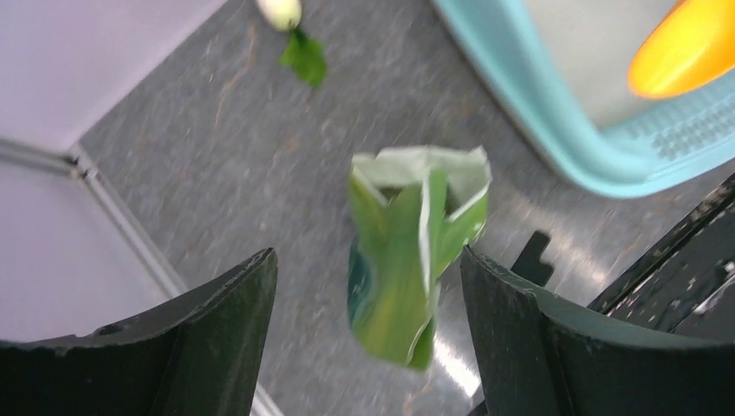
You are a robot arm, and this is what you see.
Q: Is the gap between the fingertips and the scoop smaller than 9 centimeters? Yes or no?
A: no
